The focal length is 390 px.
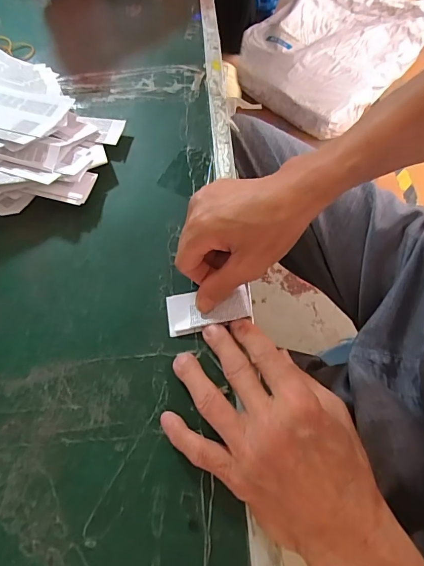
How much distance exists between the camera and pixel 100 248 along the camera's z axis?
377mm

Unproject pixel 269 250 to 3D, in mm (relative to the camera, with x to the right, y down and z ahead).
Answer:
(45, -28, 303)

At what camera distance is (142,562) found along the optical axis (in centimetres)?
29.1

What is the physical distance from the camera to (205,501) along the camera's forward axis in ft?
0.987

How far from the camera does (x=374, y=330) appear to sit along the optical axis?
1.427 ft

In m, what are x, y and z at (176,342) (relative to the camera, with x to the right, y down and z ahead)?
(-0.029, 0.046, 0.340)

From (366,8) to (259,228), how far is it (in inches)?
64.45

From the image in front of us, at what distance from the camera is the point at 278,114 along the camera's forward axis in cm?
134.2

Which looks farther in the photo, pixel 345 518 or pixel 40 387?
pixel 40 387

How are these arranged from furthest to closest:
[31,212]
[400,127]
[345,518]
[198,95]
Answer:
[198,95], [31,212], [400,127], [345,518]

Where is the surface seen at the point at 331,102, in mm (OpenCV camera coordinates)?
(390, -592, 1187)

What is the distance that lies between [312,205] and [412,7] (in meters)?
1.603

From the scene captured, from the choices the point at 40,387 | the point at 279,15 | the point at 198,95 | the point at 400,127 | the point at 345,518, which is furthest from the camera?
the point at 279,15

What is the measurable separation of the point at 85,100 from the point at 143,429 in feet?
1.227

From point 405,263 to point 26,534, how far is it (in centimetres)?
41.5

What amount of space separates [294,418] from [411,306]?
9.75 inches

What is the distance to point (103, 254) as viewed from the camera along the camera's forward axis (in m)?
0.375

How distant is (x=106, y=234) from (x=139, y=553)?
24.7 centimetres

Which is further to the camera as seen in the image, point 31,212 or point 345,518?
point 31,212

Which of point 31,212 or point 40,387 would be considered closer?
point 40,387

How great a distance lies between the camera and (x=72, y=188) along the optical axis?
374 mm

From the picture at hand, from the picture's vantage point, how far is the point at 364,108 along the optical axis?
1230 mm

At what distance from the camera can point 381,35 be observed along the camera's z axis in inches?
49.89
